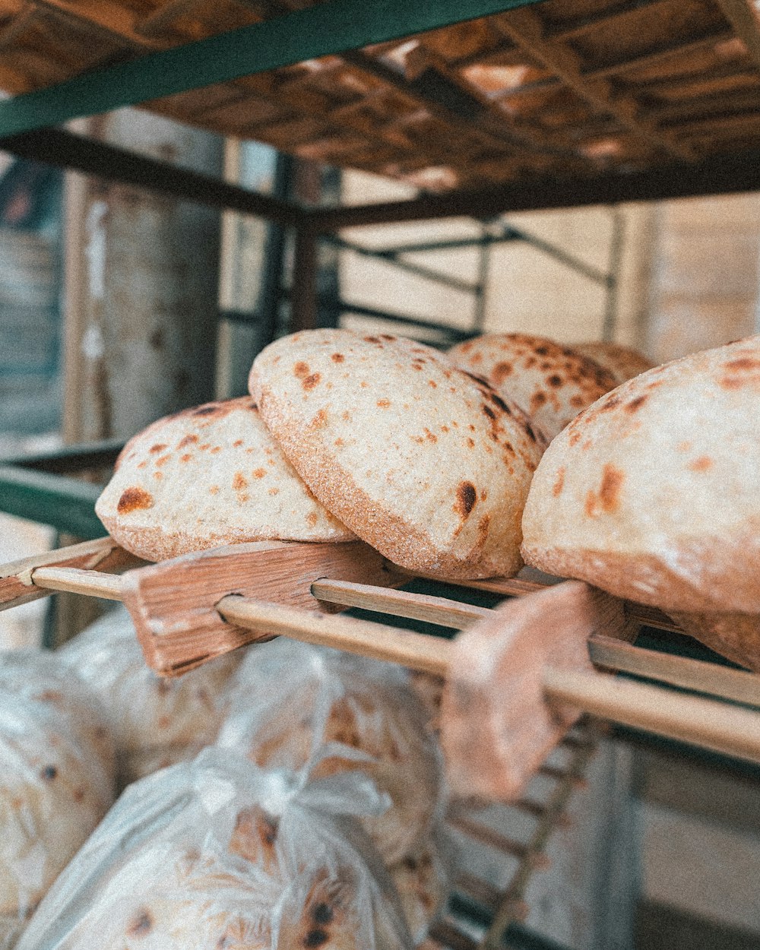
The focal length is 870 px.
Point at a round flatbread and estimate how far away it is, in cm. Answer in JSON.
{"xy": [401, 447], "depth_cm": 41.9}
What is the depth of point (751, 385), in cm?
34.8
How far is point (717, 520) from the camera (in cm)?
32.8
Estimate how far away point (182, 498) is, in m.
0.445
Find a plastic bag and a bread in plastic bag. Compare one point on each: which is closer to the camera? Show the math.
Plastic bag: pixel (346, 740), depth ~ 60.4 cm
Bread in plastic bag: pixel (225, 867), depth ~ 46.5 cm
Depths: 46.5 < 60.4
Answer: bread in plastic bag
